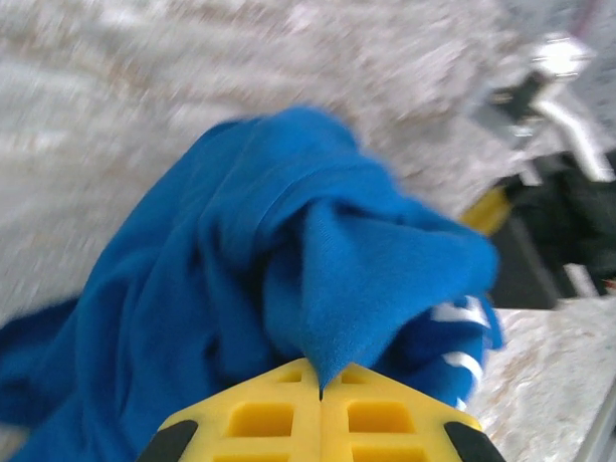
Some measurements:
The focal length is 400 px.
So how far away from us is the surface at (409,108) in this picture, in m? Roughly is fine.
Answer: 0.41 m
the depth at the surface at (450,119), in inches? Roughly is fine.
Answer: 17 in
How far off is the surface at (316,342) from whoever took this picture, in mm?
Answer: 80 mm
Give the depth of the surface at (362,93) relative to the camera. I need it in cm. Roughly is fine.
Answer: 39 cm
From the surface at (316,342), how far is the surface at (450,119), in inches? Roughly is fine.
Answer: 16 in
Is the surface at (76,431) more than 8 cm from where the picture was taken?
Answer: yes
